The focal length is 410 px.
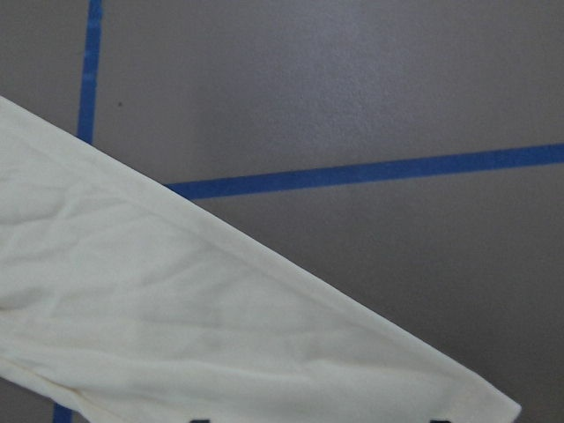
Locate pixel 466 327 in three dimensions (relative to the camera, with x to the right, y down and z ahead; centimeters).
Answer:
(8.3, 5.3, 18.4)

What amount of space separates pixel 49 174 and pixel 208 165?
0.301 feet

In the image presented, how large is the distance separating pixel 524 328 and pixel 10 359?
249 mm

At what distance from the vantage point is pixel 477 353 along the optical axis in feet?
0.59

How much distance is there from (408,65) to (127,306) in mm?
194

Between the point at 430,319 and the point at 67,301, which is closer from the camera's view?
the point at 430,319

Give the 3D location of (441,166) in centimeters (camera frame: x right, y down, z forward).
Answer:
(7.9, -2.2, 20.4)

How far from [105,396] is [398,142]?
0.628ft

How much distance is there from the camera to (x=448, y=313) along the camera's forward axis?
0.19m

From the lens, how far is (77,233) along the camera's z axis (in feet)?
0.72

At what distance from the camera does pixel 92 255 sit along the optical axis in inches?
8.44

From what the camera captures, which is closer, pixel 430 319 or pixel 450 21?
pixel 430 319

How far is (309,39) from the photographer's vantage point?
0.23 meters

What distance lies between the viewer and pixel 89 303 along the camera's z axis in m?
0.21

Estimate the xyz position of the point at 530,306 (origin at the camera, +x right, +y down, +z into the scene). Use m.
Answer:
(0.111, 0.043, 0.183)

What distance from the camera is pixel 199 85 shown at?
0.23m

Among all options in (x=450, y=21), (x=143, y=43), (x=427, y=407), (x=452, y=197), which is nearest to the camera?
(x=427, y=407)

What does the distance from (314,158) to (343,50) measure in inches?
2.57

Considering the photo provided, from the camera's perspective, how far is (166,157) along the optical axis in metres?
0.22

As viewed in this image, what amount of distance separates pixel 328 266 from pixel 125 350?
107mm

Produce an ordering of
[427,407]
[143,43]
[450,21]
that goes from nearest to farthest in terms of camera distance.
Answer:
[427,407], [450,21], [143,43]

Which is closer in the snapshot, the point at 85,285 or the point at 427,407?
the point at 427,407

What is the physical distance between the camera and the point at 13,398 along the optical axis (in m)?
0.20
